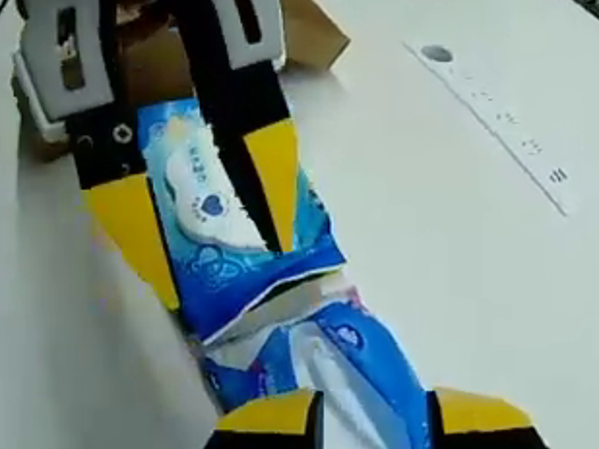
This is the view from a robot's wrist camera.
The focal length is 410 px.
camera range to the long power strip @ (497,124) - 0.38m
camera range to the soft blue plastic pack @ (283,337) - 0.20m
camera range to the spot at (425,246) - 0.30m
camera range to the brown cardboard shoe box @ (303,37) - 0.34m
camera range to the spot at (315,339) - 0.20m
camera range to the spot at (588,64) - 0.50m
